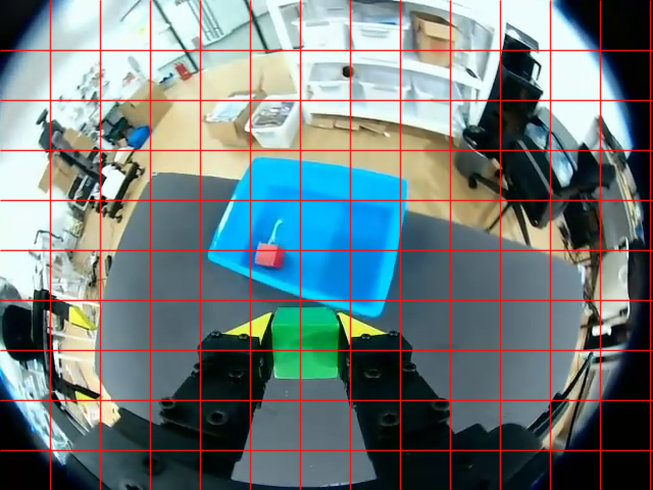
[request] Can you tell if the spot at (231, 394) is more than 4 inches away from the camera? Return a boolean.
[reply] False
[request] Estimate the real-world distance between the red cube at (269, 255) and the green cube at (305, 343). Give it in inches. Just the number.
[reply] 7.7
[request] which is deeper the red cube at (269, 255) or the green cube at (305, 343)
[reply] red cube
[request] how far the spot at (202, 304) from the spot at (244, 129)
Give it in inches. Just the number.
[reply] 53.9
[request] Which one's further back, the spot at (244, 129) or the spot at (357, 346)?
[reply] spot at (244, 129)
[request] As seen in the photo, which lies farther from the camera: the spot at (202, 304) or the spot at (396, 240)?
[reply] spot at (202, 304)
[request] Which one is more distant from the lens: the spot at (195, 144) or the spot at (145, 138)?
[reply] spot at (145, 138)
